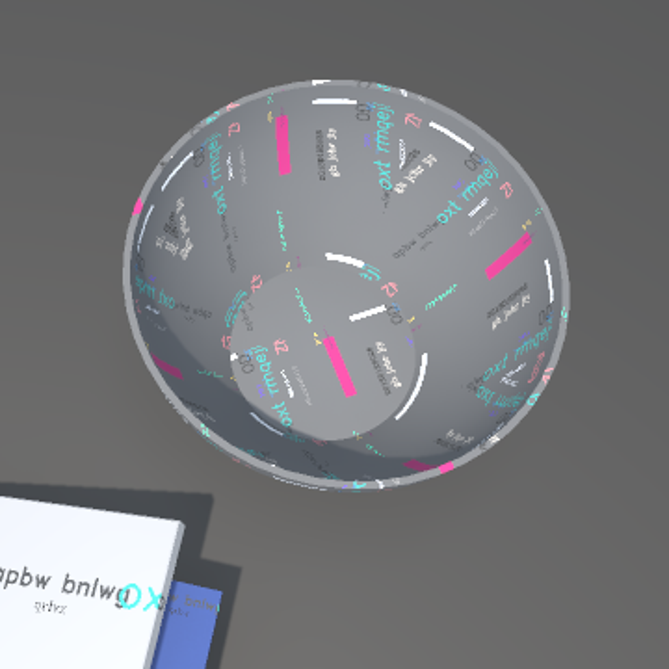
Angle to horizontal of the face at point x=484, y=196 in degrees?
~71°
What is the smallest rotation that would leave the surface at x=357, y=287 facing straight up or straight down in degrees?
~1°
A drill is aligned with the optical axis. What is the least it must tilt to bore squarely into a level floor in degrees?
~23°
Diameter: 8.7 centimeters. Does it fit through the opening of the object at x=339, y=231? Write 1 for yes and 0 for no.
1
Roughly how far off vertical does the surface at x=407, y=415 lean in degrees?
~36°
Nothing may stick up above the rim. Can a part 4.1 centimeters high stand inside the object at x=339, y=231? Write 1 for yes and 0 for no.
1
